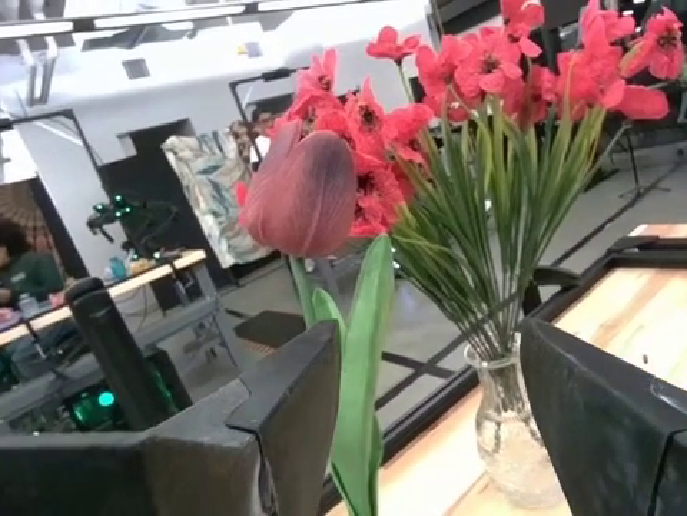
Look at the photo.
Are my fingertips within 4.4 centimeters of the maroon tulip? Answer: no
